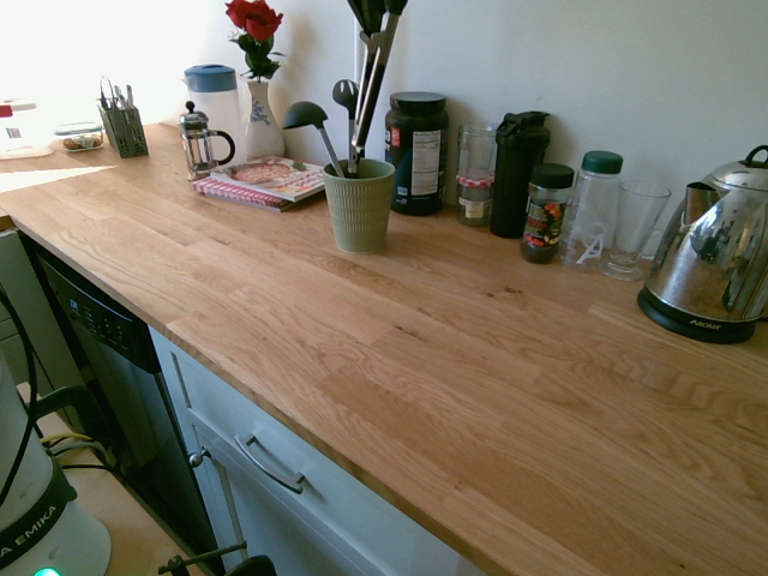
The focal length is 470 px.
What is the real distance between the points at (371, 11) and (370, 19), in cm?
1.1
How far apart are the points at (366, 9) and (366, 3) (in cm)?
1.0
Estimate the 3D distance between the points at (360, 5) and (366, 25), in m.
0.030
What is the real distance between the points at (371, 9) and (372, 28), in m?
0.027
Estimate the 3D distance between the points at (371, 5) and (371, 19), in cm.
1.9
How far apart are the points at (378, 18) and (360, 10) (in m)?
0.030
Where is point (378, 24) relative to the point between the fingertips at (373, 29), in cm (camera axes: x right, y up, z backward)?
0.7, 0.3, 0.9
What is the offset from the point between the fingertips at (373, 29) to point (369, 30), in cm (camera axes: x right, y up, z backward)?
-0.7, -0.6, 0.8
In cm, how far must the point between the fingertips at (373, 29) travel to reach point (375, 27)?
1.2
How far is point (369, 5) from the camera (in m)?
0.686
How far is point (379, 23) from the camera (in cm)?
72.0
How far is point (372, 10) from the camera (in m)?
0.696
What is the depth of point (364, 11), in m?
0.697
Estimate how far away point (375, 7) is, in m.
0.697
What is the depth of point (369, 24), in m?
0.711
